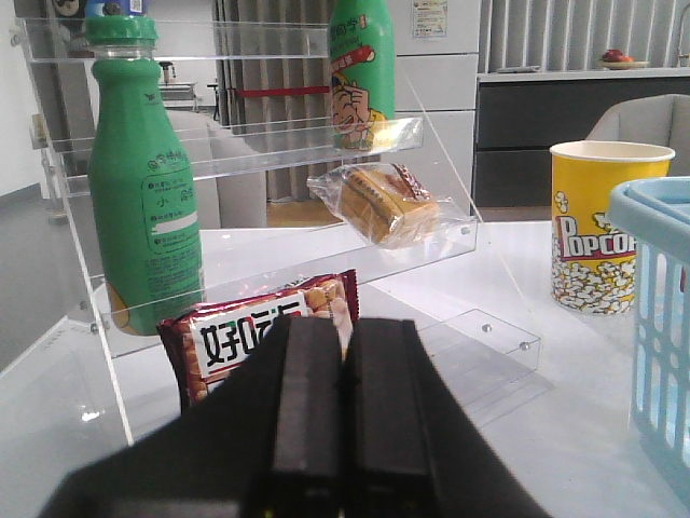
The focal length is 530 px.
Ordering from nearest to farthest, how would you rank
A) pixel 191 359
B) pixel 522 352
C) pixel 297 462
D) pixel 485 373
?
pixel 297 462 < pixel 191 359 < pixel 485 373 < pixel 522 352

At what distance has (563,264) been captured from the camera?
597 millimetres

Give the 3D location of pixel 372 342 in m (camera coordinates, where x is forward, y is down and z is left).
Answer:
(0.100, 0.020, -0.005)

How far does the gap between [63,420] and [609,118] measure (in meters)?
1.545

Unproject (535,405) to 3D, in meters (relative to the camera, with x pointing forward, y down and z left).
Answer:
(0.443, 0.139, -0.157)

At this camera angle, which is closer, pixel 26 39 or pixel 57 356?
pixel 26 39

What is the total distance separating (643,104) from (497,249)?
1.007m

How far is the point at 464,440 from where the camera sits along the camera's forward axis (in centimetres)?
7.6

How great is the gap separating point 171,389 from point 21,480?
0.438 ft

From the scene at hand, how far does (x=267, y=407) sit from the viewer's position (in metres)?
0.079

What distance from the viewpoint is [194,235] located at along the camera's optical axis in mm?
366

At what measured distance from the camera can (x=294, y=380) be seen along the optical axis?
0.088 meters

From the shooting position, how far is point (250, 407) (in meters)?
0.079

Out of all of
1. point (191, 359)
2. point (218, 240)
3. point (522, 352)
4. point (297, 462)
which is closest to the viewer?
point (297, 462)

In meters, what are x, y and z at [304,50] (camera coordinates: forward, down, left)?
(0.545, -0.191, 0.042)

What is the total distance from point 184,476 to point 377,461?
0.024 meters

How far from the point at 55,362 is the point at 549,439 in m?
0.455

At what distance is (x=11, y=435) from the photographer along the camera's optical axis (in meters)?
0.422

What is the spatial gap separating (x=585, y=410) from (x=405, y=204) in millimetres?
223

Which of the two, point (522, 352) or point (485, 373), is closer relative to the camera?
point (485, 373)

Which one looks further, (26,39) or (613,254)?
(613,254)

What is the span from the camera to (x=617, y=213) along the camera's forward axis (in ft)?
1.126

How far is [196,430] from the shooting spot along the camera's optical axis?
72 mm
